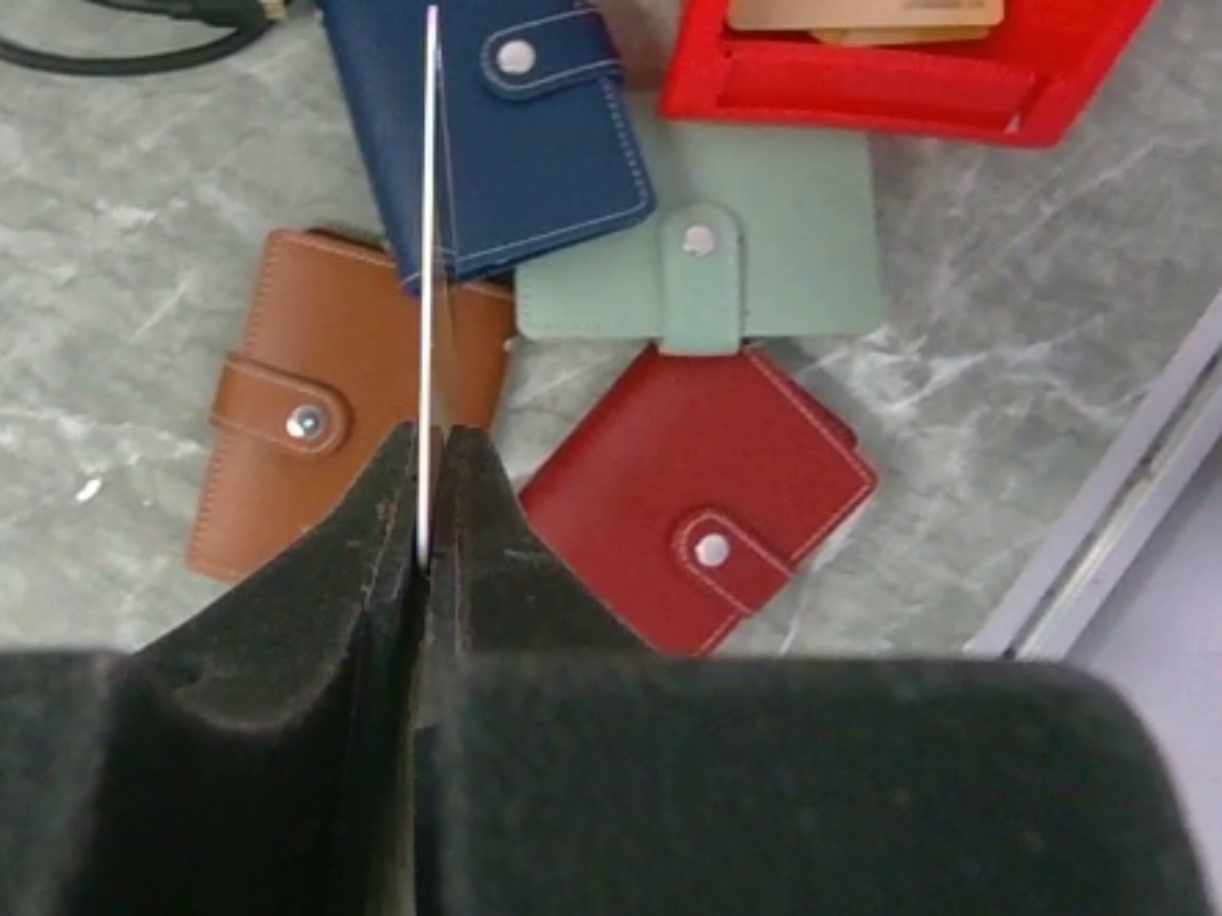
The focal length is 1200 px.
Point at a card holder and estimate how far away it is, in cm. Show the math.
Position in the image: (702, 481)
Opposite edges: (603, 400), (790, 576)
Apparent span = sqrt((790 - 603)^2 + (576 - 400)^2) = 257 px
Real span ≈ 7.6 cm
Distance = focal length * real span / apparent span = 1200 * 7.6 / 257 = 35.5 cm
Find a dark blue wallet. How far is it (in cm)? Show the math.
Position in the image: (547, 177)
Opposite edges: (353, 127), (614, 46)
Apparent span = sqrt((614 - 353)^2 + (127 - 46)^2) = 273 px
Real span ≈ 7.7 cm
Distance = focal length * real span / apparent span = 1200 * 7.7 / 273 = 33.8 cm
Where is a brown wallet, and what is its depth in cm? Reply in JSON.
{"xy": [313, 401], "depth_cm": 34.4}
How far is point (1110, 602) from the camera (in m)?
0.412
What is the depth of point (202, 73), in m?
0.362
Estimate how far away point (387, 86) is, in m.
0.339
